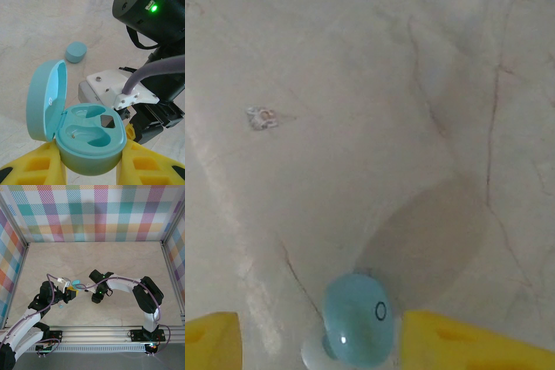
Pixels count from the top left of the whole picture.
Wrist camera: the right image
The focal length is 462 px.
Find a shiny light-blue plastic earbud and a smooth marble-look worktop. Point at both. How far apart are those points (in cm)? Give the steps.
Shiny light-blue plastic earbud: at (358, 320), depth ≈ 10.2 cm
Smooth marble-look worktop: at (294, 56), depth ≈ 10.5 cm
Difference in the image plane ≈ 6.1 cm
Depth difference = 10.5 - 10.2 = 0.3 cm
Straight-line distance = sqrt(difference in the image plane^2 + depth difference^2) = sqrt(6.1^2 + 0.3^2) = 6.1 cm
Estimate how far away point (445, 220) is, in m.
0.10
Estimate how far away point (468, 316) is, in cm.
10.9
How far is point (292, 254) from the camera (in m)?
0.11
